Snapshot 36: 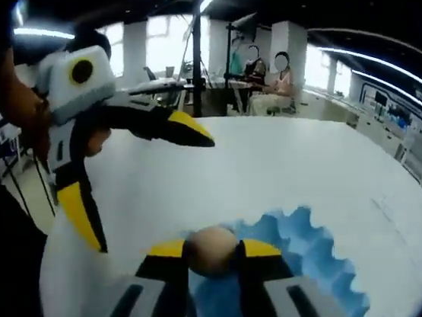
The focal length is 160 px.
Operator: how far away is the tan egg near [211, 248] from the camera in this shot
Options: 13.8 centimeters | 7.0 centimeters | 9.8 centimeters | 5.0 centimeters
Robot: 9.8 centimeters
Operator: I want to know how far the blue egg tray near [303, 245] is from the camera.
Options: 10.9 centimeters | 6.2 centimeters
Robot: 10.9 centimeters
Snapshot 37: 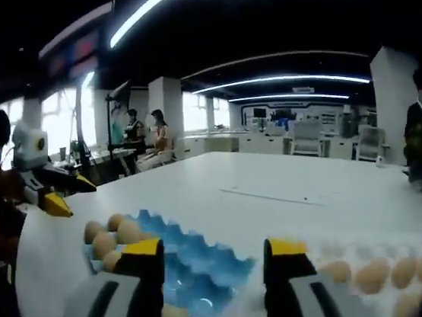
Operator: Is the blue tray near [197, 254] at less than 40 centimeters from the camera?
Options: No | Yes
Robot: Yes
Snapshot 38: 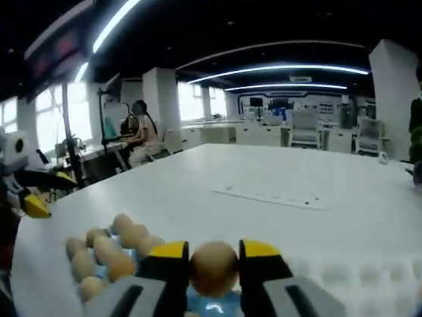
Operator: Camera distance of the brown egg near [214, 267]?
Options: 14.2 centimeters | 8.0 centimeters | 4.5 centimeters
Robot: 8.0 centimeters
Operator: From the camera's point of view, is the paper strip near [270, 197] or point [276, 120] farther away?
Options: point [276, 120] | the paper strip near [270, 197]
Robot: point [276, 120]
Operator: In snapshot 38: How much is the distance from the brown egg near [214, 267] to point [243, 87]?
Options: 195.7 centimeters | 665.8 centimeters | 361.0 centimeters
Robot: 665.8 centimeters
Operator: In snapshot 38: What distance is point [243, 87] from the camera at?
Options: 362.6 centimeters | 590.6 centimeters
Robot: 590.6 centimeters
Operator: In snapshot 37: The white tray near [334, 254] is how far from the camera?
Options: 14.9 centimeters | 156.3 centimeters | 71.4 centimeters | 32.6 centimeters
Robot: 14.9 centimeters
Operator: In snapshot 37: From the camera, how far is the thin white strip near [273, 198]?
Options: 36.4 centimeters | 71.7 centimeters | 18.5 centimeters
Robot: 36.4 centimeters
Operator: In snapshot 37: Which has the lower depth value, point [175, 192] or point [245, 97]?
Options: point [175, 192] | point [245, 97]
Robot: point [175, 192]
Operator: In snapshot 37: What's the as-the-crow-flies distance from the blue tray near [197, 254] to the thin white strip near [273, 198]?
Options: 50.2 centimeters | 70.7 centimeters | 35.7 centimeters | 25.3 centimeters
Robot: 25.3 centimeters
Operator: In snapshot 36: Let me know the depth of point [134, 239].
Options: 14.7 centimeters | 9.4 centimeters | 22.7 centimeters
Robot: 14.7 centimeters
